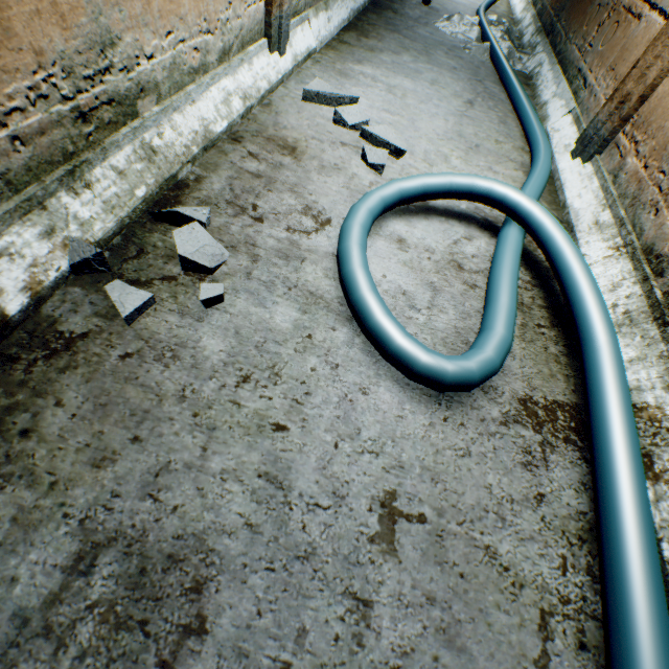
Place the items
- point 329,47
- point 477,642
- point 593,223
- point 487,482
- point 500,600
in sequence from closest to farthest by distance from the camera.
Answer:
1. point 477,642
2. point 500,600
3. point 487,482
4. point 593,223
5. point 329,47

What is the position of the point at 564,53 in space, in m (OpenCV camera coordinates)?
(1.68, -2.04, 2.43)

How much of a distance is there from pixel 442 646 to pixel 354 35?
335cm

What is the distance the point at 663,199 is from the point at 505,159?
2.66 feet

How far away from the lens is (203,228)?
98 cm

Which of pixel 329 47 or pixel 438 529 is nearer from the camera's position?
pixel 438 529

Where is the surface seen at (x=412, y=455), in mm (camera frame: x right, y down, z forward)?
(181, 280, 776)

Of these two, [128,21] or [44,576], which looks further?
[128,21]

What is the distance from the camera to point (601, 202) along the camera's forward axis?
143 cm

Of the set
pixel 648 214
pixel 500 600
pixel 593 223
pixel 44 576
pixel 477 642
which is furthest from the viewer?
pixel 593 223

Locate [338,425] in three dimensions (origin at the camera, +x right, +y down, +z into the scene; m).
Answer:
(0.01, 0.21, 0.78)

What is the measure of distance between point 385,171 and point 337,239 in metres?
0.54

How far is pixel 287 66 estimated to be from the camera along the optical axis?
177 centimetres

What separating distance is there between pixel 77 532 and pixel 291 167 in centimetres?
129

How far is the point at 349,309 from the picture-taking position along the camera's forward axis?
938 millimetres

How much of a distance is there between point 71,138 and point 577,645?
1.56m

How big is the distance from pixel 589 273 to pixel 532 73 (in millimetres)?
2702

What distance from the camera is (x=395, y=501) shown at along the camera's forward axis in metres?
0.71

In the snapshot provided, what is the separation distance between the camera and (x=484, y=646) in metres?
0.60

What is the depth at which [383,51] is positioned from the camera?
238cm

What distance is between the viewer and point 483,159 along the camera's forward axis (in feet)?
5.67

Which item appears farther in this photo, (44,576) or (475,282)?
(475,282)

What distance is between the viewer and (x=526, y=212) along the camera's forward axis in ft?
3.97
